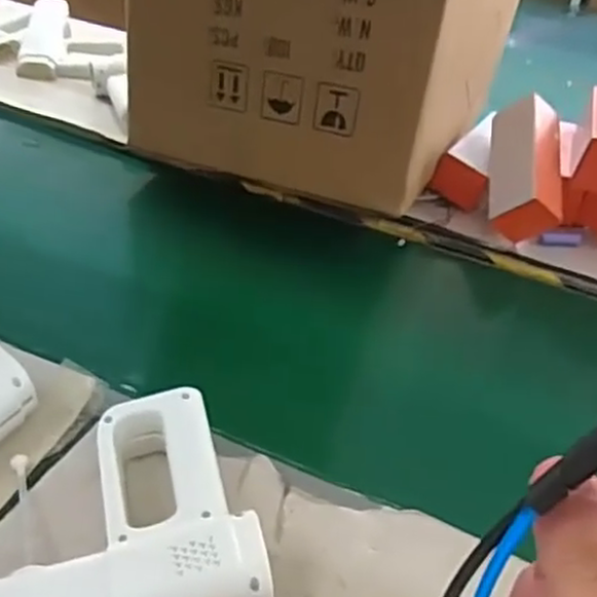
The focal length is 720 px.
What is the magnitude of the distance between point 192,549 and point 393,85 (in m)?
0.532

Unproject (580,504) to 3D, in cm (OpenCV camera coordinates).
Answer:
(7.8, 5.8, 20.5)

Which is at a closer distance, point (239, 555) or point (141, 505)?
point (239, 555)

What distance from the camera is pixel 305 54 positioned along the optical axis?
79.8 cm

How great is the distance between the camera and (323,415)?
951 mm

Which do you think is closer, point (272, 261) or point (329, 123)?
point (329, 123)

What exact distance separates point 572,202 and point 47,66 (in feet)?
2.692

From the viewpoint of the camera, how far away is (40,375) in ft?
1.960

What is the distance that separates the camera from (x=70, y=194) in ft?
3.215

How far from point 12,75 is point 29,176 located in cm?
28.3

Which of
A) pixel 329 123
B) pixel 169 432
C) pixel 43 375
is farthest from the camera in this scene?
pixel 329 123

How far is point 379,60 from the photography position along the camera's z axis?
774mm

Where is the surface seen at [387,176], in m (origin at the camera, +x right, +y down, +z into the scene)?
(0.099, -0.136, 0.830)

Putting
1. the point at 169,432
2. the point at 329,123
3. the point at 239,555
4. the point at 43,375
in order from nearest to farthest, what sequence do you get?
the point at 239,555 < the point at 169,432 < the point at 43,375 < the point at 329,123

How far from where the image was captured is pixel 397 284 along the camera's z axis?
0.966 meters

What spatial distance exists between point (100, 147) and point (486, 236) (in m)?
0.551

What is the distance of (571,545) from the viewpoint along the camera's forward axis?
0.197 m

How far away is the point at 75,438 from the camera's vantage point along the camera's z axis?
59.0 cm

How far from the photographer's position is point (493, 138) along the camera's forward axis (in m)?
0.959

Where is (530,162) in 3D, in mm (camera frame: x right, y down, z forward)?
(273, -159, 890)

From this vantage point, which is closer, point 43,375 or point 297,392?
point 43,375

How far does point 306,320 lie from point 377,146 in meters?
0.257

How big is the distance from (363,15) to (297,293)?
359mm
